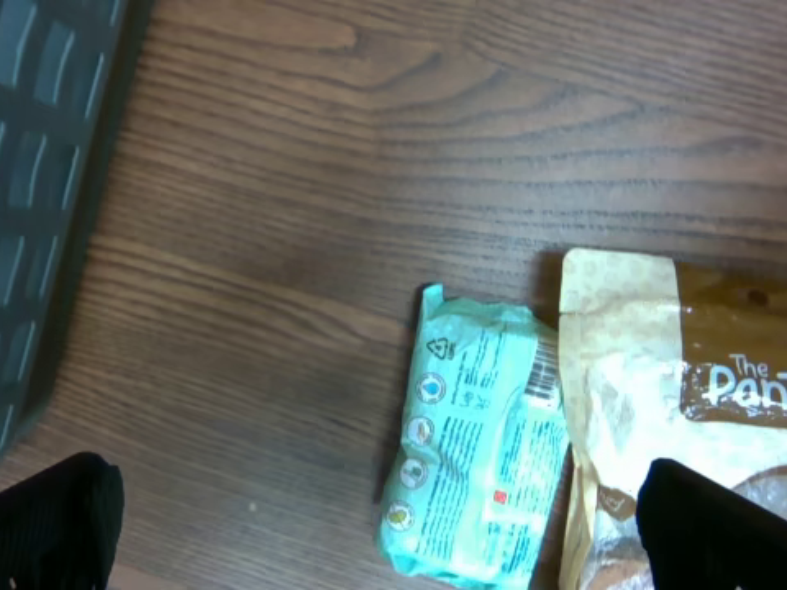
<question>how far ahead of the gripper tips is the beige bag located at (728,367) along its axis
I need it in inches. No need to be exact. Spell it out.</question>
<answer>Four inches.</answer>
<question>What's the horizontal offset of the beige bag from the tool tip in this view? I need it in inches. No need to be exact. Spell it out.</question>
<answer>Right by five inches.</answer>
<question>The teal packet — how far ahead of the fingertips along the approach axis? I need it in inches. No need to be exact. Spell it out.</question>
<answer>Four inches.</answer>
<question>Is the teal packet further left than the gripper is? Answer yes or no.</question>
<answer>No.</answer>
